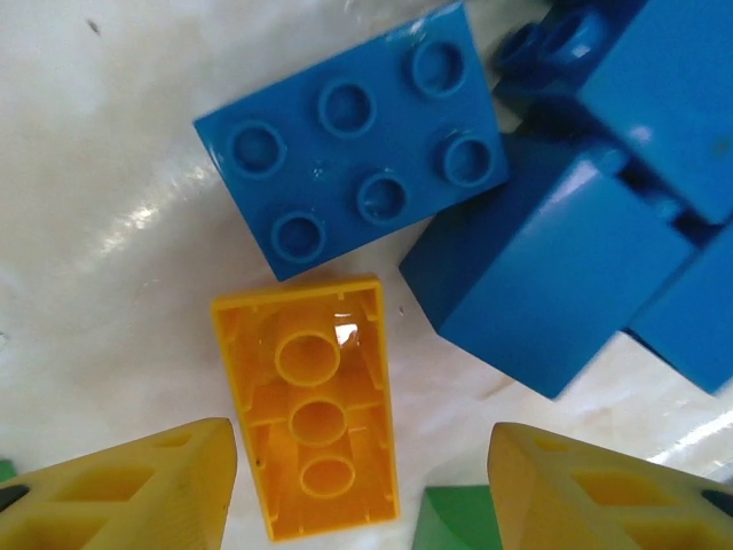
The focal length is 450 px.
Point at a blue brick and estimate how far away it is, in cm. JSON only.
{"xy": [378, 138], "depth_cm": 7.5}
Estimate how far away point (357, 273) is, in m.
0.107
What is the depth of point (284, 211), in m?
0.078
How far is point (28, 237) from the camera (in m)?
0.094
